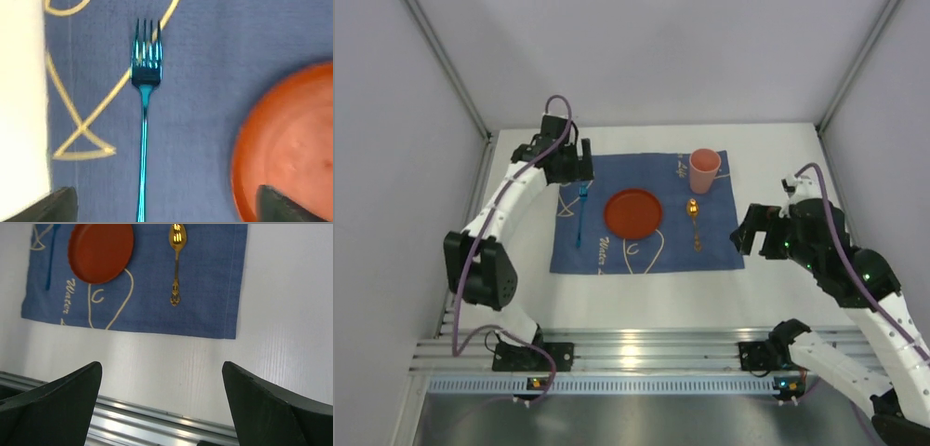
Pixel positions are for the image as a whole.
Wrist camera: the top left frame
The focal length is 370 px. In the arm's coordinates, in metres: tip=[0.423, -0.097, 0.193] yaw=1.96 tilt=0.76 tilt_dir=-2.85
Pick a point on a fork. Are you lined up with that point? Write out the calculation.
Fork: at (144, 166)
Spot straight below the gripper: (150, 148)
Offset right in the image ≈ -0.005 m
Offset up in the image ≈ -0.015 m
Image right, in the arm's axes = (cos(yaw), sin(yaw)) = (cos(1.96), sin(1.96)) = (-0.379, 0.925)
Image up, in the arm's axes = (-sin(yaw), cos(yaw)) = (-0.925, -0.379)
Move = offset right × image right + offset up × image up = -0.005 × (-0.379, 0.925) + (-0.015) × (-0.925, -0.379) = (0.016, 0.001) m
New position = tip + move = (0.423, -0.097) + (0.016, 0.001) = (0.439, -0.096) m
Length of the move = √(0.016² + 0.001²) = 0.016 m
Lined up (within 0.02 m)? 0.016 < 0.02, so yes
